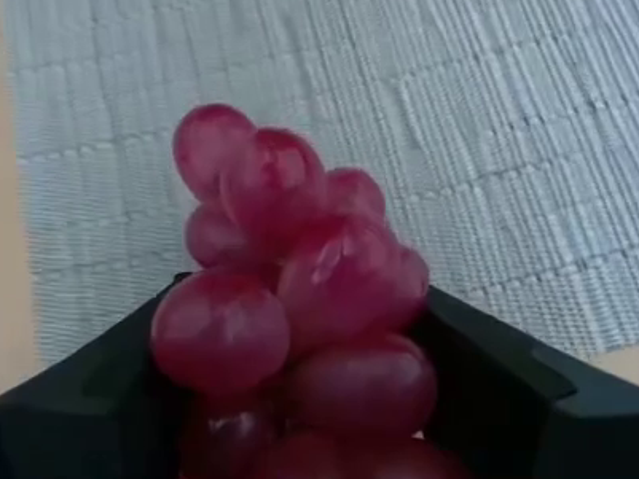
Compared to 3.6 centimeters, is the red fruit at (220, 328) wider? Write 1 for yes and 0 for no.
0
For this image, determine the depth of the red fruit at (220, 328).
About 7.2 centimeters.
